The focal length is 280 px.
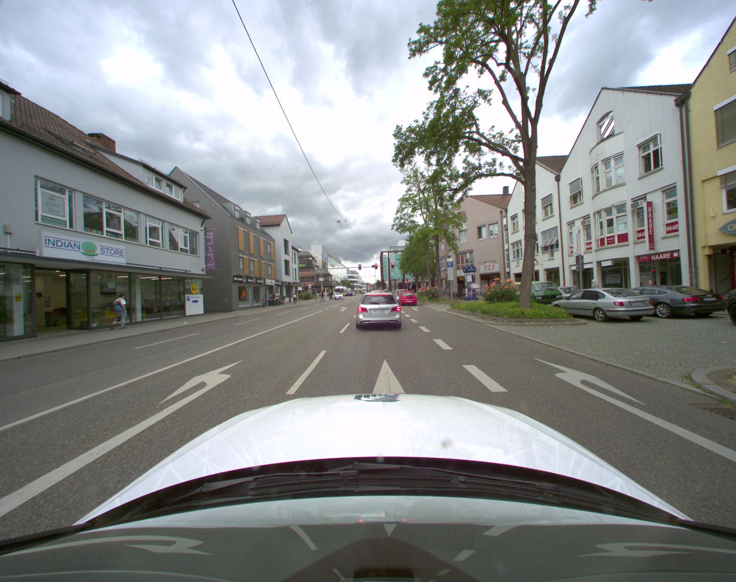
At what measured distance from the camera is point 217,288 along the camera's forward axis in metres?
26.0

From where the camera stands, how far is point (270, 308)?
29759 millimetres

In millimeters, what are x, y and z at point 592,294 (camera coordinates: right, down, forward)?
(9957, 227, 12521)

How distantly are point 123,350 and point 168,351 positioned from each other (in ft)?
5.98

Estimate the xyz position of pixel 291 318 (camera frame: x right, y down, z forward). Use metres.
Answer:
(-4.95, 1.70, 16.61)

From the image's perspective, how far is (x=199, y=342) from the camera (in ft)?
28.4

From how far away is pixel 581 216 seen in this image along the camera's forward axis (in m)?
23.4

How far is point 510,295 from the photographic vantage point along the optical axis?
1599 cm

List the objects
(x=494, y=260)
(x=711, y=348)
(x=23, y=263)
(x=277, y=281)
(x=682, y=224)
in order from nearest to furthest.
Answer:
(x=711, y=348), (x=23, y=263), (x=682, y=224), (x=277, y=281), (x=494, y=260)

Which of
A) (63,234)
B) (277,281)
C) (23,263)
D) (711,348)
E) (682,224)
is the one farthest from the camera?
(277,281)

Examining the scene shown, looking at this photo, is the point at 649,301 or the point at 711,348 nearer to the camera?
the point at 711,348

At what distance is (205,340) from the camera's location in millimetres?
9137

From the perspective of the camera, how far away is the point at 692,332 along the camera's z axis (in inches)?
334

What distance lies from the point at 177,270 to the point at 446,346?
19782mm

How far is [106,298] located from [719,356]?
28966 mm

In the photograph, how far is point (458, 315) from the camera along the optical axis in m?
15.7

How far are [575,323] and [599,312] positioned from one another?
6.95ft

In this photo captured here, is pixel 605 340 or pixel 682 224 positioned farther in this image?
pixel 682 224

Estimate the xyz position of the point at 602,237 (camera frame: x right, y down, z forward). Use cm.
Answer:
(1748, -392, 2097)

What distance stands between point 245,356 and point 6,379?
433 cm

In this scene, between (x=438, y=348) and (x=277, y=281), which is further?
(x=277, y=281)

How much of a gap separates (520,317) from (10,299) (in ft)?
67.5

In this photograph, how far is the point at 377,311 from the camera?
10.4m
